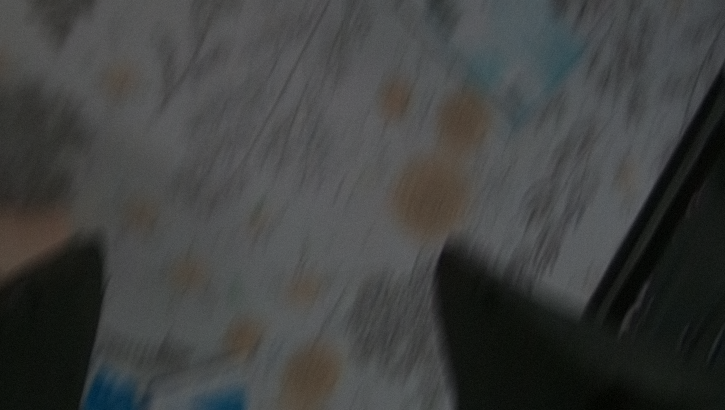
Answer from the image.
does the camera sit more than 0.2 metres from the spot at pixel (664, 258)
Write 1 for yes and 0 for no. 1
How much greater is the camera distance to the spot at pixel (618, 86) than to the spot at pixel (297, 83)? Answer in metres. 0.06
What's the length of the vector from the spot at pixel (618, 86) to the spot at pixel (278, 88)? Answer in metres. 0.18
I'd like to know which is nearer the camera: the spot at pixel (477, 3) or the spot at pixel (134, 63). spot at pixel (134, 63)
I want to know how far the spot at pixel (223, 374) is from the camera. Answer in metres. 0.31
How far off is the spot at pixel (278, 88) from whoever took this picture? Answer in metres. 0.31
